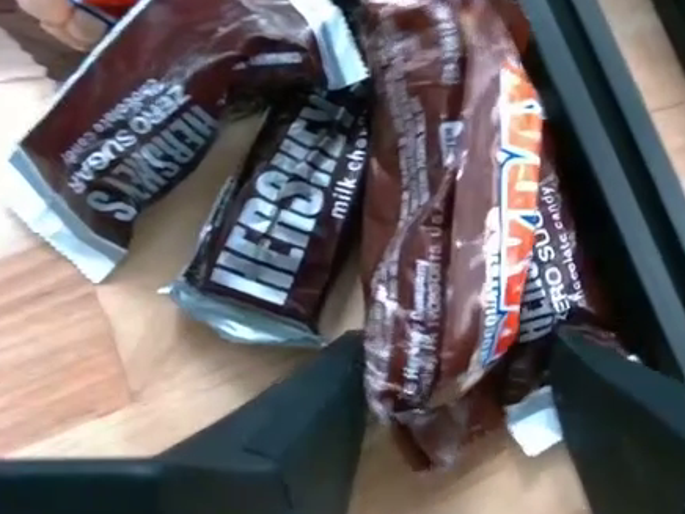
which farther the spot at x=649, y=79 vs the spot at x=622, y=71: The spot at x=649, y=79
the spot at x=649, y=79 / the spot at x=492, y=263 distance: 8.5 centimeters
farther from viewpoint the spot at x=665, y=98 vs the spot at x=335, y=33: The spot at x=665, y=98
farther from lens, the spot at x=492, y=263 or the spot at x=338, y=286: The spot at x=338, y=286
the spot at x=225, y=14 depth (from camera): 9.2 centimeters
